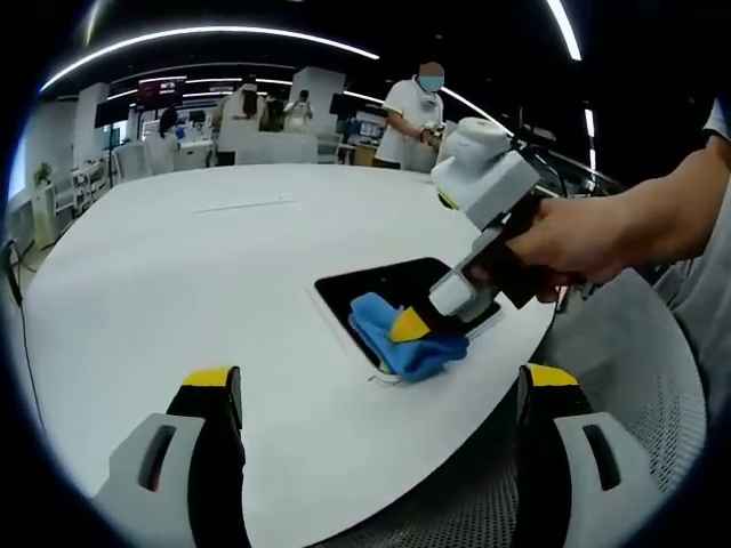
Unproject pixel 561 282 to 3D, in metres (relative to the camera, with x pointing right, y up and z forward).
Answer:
(0.144, -0.007, 0.147)

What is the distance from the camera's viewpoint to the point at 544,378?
7.6 centimetres

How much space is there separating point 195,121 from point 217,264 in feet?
17.982

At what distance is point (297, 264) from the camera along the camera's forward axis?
339 millimetres

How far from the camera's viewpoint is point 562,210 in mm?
125

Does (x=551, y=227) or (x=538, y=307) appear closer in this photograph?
(x=551, y=227)

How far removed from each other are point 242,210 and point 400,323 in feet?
1.532

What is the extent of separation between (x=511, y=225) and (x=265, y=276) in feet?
0.941

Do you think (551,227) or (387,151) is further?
(387,151)

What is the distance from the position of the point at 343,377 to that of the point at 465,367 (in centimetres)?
12.9

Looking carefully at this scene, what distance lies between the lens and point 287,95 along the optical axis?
12.925 ft

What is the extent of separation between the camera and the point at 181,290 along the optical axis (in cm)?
23.4

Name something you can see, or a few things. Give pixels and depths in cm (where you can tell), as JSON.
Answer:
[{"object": "dark rectangular mirror", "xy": [388, 287]}, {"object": "grey mesh chair seat", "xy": [628, 354]}, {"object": "round white table", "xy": [195, 263], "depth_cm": 28.8}, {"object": "blue cleaning cloth", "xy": [398, 353], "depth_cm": 20.4}]

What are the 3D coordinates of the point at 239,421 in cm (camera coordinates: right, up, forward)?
(-5.6, -6.0, 7.3)

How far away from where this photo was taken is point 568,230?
11.7 centimetres

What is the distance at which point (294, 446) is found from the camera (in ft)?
0.444

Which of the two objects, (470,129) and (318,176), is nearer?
(470,129)

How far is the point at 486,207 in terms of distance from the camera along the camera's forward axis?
148mm
